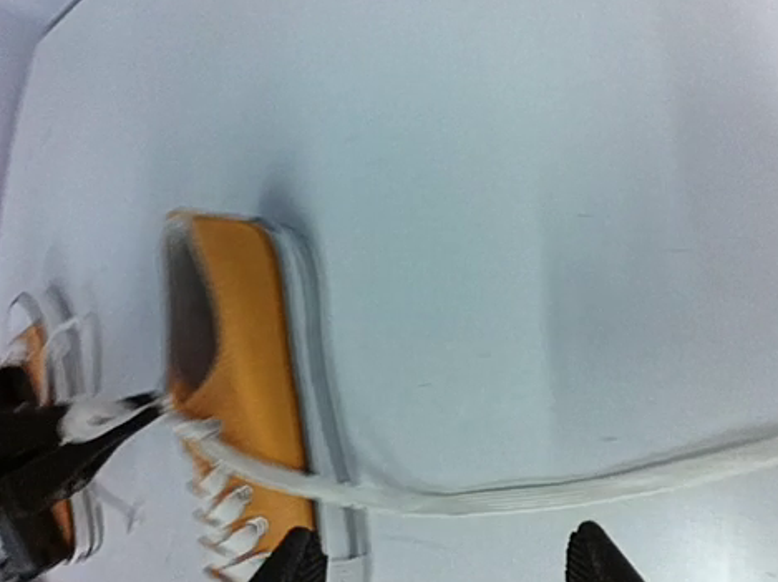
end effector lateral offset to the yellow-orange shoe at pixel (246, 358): left 3.6 in
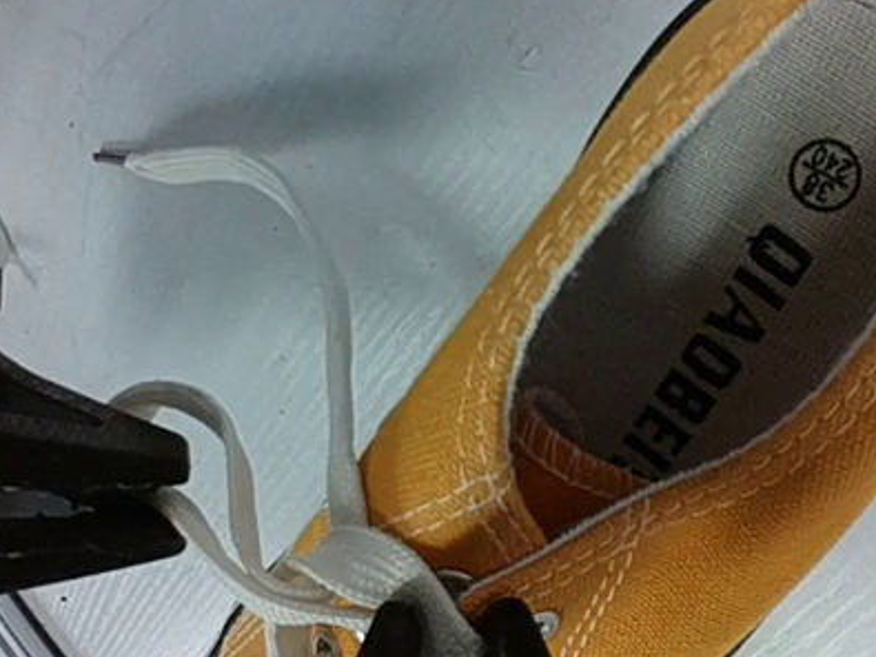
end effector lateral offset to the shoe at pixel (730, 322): right 1.6 in
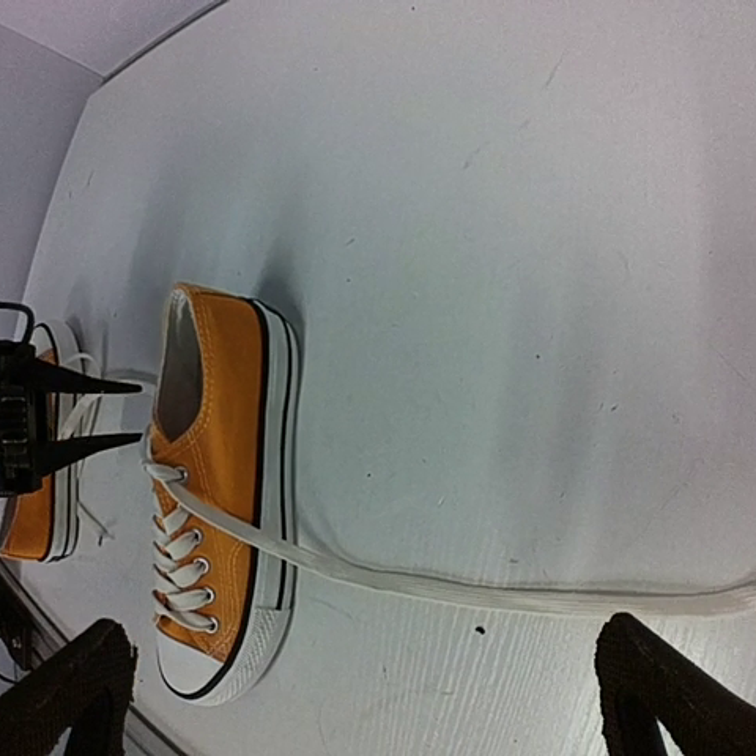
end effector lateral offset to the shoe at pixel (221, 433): left 3.0 in
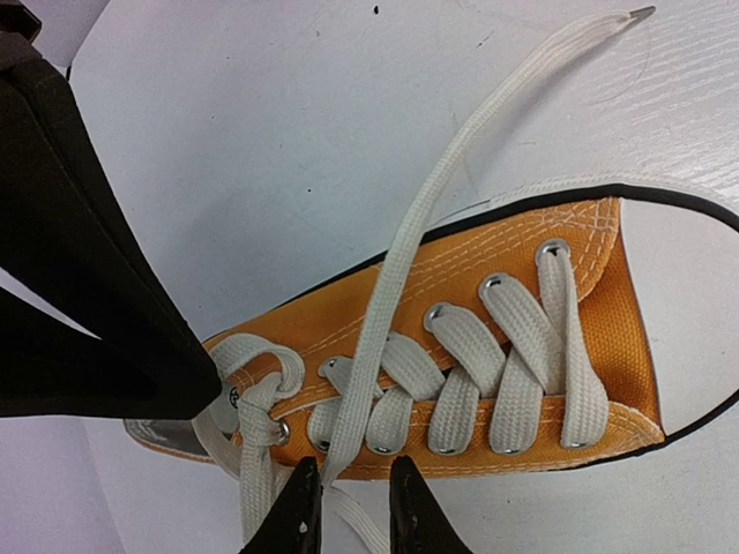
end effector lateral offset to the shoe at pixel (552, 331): right 1.7 in
